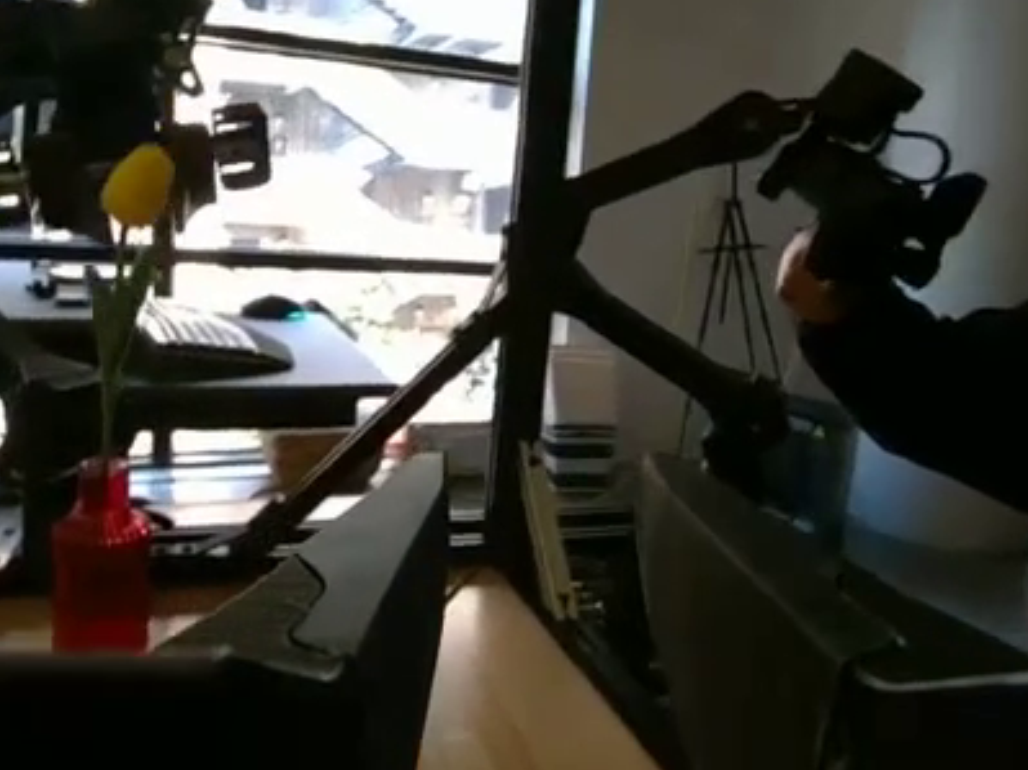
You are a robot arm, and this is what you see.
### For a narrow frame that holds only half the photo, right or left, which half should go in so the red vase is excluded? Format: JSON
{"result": "right"}

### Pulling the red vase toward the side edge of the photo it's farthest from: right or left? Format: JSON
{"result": "right"}

